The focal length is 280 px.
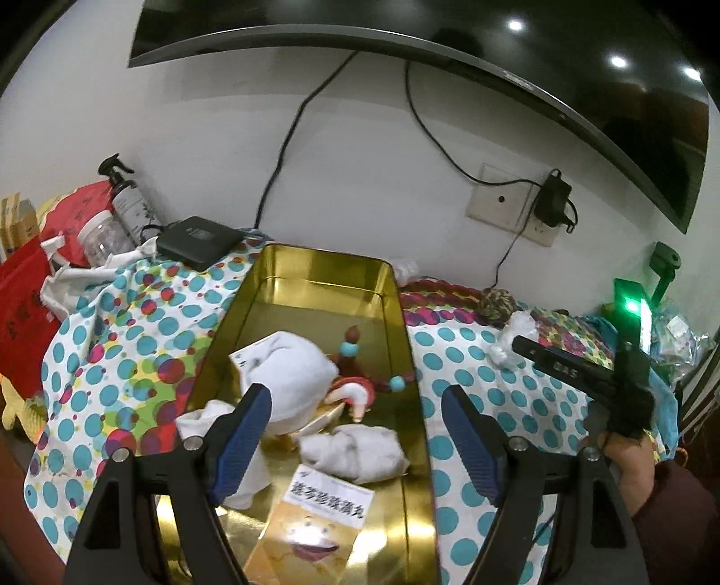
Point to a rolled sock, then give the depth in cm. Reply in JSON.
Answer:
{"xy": [356, 452], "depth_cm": 15.9}

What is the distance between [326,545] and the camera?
0.113 metres

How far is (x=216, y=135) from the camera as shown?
12.48 inches

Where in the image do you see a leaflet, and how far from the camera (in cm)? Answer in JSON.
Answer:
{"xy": [324, 500], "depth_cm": 13.6}

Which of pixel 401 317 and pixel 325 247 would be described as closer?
pixel 401 317

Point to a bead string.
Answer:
[346,349]

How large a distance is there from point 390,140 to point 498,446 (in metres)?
0.369

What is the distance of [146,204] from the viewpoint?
1.143 ft

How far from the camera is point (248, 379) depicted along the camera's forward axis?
0.498ft

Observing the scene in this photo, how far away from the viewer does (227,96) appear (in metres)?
0.278

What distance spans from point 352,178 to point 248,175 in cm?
15.9

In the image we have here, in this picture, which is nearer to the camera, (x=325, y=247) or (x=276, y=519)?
(x=276, y=519)

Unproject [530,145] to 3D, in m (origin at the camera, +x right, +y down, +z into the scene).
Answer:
(0.255, -0.241, 0.289)

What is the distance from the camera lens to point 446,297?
403 millimetres

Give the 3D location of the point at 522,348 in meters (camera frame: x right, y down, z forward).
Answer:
(0.171, 0.039, 0.245)

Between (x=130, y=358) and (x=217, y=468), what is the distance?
238mm

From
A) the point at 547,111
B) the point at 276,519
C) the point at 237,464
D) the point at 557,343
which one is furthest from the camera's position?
the point at 557,343

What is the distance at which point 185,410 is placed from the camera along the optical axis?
142mm

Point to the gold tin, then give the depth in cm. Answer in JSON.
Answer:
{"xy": [396, 288], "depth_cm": 28.9}

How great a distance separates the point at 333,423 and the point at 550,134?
18.38 inches

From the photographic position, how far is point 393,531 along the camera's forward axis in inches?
5.92

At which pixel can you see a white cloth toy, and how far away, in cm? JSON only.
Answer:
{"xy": [293, 365], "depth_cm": 15.9}
